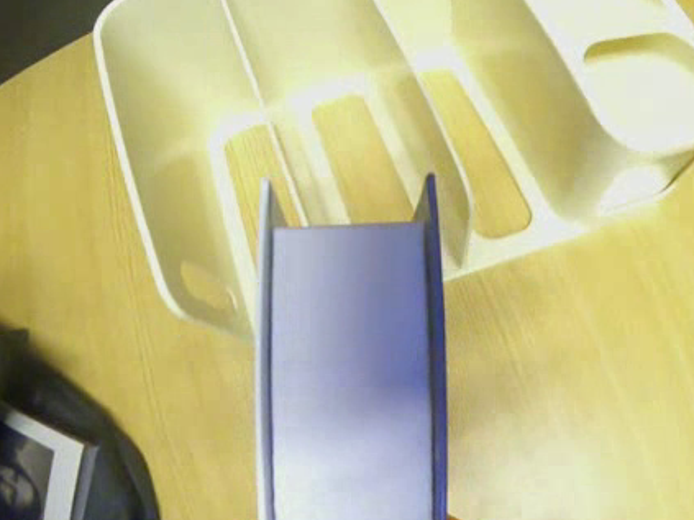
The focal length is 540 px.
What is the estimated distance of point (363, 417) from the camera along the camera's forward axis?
10.1 cm

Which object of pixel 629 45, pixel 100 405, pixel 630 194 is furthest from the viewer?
pixel 100 405

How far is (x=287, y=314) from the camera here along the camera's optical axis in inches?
4.27

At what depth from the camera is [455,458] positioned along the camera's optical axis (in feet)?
1.086

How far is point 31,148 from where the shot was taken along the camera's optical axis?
0.501 meters

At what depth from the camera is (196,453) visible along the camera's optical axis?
367 millimetres

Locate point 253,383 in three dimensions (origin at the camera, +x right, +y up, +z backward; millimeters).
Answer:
(-69, -103, -376)

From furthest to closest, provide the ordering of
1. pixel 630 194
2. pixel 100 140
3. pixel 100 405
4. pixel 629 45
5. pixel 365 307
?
1. pixel 100 140
2. pixel 100 405
3. pixel 630 194
4. pixel 629 45
5. pixel 365 307

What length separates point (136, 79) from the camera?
322 millimetres

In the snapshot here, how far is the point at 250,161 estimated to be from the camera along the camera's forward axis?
0.430 meters

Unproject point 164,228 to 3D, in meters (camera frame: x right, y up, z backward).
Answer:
(-0.105, 0.022, -0.293)

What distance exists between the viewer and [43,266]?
44.6 cm

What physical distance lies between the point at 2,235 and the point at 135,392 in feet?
0.853

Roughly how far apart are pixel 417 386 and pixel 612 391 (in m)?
0.289

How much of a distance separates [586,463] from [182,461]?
0.300m

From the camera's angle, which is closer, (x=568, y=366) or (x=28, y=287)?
(x=568, y=366)

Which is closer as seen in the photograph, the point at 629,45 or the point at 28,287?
the point at 629,45

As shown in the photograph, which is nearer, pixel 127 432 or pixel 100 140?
pixel 127 432

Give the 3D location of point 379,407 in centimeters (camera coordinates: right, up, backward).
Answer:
(0.7, -3.3, -10.1)

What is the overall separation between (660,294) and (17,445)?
516mm

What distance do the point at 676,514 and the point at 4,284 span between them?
2.086ft

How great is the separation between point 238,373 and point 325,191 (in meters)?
0.172

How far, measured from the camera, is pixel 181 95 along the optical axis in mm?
381
